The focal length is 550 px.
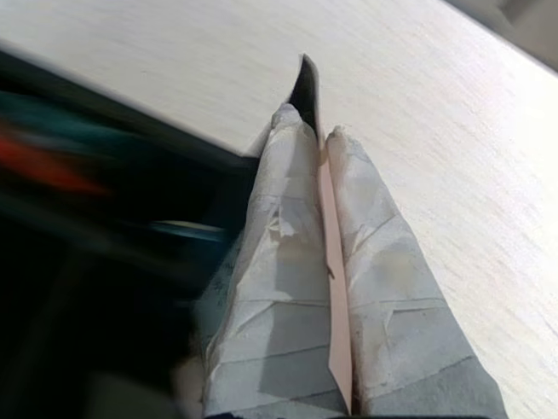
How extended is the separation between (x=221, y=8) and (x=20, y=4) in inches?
4.20

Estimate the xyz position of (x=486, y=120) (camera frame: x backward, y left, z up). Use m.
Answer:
(-0.357, -0.136, 0.058)

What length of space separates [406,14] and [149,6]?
0.180 m

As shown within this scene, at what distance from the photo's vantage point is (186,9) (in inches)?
11.85

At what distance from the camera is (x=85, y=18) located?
10.81 inches

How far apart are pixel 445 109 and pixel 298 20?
108 millimetres

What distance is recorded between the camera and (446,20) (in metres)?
0.387

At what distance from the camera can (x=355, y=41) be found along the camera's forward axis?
345 millimetres

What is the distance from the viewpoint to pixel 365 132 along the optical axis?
1.038 ft

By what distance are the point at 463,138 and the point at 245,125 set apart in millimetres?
143

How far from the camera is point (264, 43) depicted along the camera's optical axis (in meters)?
0.315

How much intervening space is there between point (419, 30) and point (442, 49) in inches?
0.80

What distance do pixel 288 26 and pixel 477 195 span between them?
0.152 meters

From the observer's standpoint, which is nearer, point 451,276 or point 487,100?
point 451,276

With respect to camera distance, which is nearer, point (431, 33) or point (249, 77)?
point (249, 77)

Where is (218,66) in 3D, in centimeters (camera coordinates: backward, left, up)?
(-29.5, 3.3, 7.8)

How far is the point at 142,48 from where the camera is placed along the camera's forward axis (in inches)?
11.04

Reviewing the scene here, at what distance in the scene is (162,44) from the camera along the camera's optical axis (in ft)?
0.939

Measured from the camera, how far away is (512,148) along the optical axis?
1.163ft

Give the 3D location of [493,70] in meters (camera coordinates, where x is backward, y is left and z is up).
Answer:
(-0.383, -0.151, 0.098)
